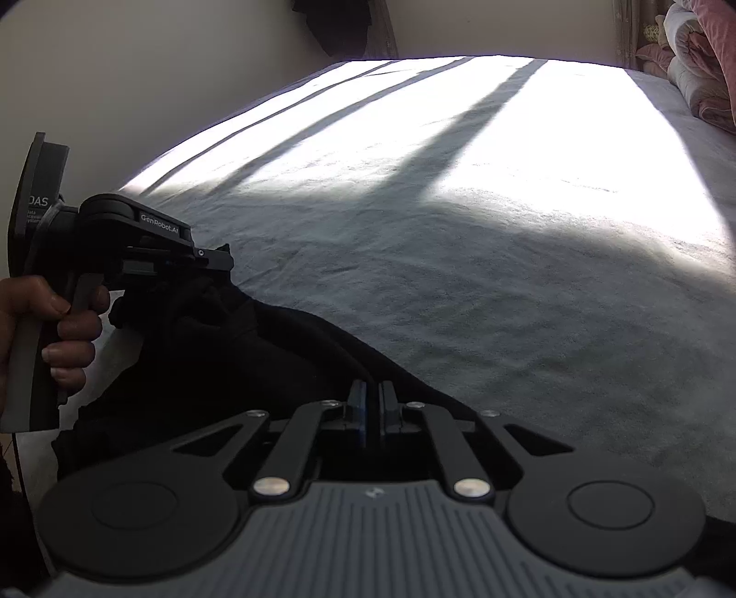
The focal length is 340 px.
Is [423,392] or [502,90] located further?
[502,90]

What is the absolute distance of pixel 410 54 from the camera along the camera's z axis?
6.790 ft

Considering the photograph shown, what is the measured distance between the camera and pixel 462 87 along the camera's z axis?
632 mm

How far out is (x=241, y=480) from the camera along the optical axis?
0.210 feet

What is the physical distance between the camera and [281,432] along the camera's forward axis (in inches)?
3.25

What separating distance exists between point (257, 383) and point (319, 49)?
257.8cm

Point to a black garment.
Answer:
[239, 350]

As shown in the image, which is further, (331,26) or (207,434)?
(331,26)

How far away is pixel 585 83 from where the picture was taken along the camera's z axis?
1.899 feet

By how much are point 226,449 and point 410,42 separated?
9.182 feet

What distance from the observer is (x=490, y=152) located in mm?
354

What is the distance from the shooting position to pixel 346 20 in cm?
168.2

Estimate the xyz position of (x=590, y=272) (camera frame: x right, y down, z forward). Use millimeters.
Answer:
(148, -23, 198)

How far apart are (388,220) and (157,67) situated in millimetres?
1847

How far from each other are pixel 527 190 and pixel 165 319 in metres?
0.325

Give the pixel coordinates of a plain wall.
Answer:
(138, 68)

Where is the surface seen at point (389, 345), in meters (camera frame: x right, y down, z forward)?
(0.010, 0.022, 0.192)

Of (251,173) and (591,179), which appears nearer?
(591,179)

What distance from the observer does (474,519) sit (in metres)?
0.047

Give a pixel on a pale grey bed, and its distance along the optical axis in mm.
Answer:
(460,239), 249 mm
